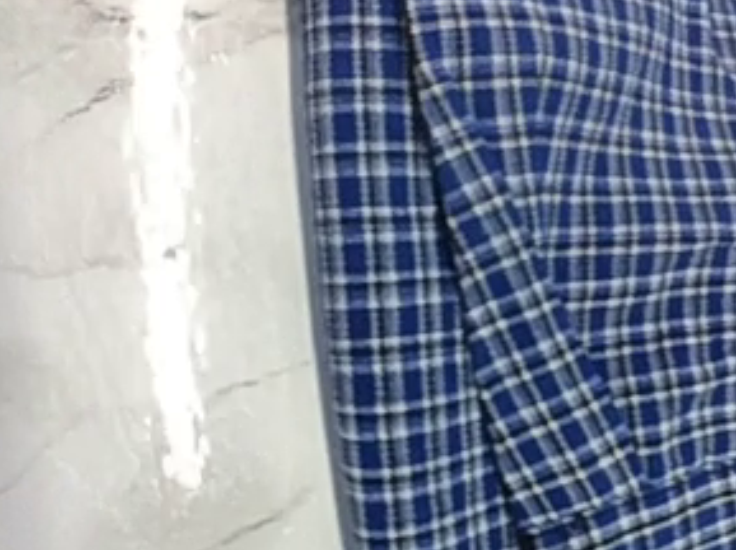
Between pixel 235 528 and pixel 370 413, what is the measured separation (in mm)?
27

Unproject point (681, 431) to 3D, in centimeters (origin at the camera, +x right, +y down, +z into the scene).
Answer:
(5.1, 2.5, 13.2)

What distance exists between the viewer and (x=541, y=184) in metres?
0.13

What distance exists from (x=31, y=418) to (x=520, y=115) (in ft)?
0.26

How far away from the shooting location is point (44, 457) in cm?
11.3

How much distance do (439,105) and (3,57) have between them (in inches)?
2.44

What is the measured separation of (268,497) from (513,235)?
0.05 metres

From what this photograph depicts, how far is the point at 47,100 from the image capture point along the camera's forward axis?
0.12 meters

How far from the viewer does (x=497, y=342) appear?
0.12m

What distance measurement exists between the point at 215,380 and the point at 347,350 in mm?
20

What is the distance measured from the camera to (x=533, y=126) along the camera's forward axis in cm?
12.4

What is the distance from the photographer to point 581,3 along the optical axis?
12.8cm

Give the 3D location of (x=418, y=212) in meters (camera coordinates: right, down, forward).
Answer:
(0.007, -0.009, 0.122)

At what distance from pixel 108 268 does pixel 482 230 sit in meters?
0.05

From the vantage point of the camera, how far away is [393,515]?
0.12 metres

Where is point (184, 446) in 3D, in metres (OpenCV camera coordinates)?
(-0.027, 0.024, 0.120)

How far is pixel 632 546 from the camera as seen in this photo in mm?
128

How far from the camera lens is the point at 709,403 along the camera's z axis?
0.438 feet
